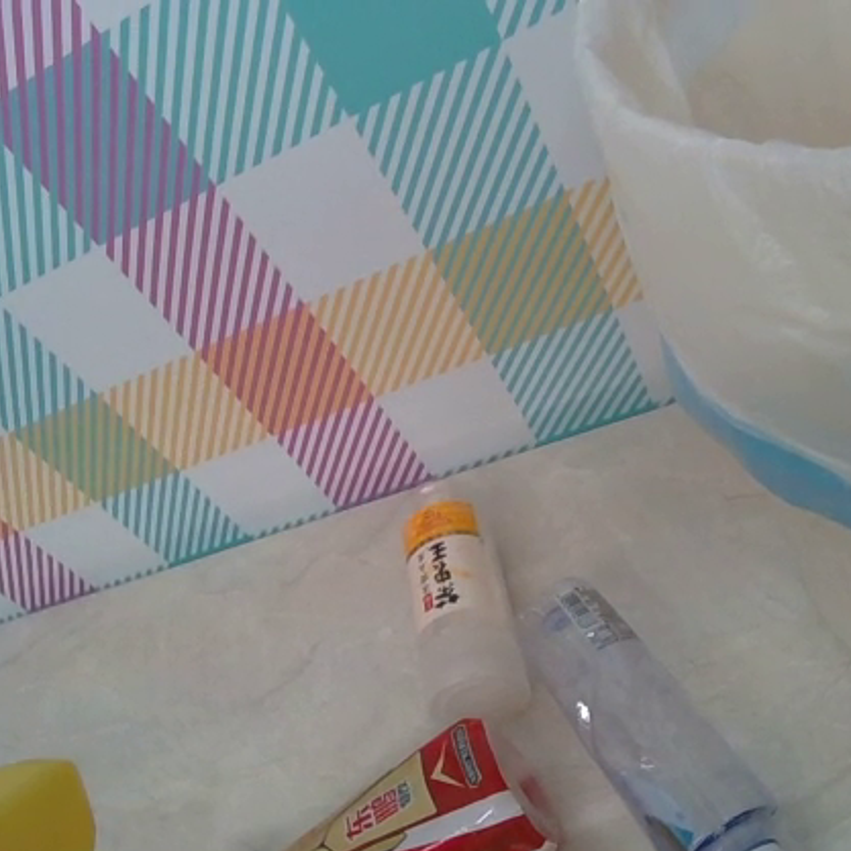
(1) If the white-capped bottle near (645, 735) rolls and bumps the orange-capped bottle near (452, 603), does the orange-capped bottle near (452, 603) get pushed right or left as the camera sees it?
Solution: left
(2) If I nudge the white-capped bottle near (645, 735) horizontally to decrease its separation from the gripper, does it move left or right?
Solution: left
